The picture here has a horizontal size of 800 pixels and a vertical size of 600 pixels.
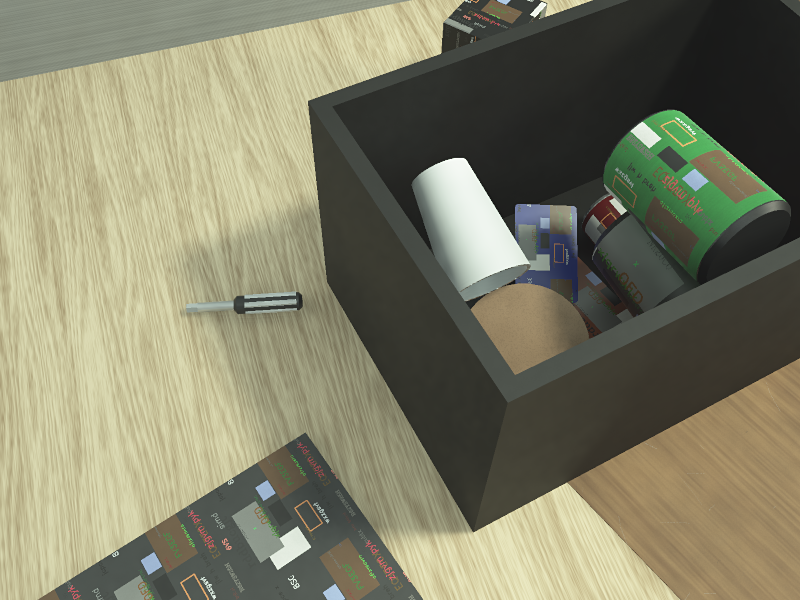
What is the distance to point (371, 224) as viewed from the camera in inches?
21.94

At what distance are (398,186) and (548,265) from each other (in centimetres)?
14.9

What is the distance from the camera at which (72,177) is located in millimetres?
829

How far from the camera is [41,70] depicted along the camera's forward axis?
906mm

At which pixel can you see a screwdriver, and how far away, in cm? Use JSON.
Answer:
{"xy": [253, 303], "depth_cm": 73.1}

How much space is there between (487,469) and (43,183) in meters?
0.544

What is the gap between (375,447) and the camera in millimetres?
676

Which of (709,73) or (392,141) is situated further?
(709,73)

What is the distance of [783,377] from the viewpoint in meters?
0.715

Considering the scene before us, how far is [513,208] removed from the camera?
79.7cm

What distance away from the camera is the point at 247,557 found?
617 mm

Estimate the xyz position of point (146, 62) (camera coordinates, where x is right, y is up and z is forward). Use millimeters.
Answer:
(-278, 260, 922)

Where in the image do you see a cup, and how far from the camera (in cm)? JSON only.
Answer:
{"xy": [467, 230], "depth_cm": 61.0}

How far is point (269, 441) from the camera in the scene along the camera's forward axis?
678mm

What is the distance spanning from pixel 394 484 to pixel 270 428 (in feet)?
0.366

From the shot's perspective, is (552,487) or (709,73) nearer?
(552,487)

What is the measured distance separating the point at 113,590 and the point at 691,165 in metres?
0.496

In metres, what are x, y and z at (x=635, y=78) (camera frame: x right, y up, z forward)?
(0.204, 0.192, 0.729)

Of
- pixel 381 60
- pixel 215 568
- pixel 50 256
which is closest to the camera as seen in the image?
pixel 215 568
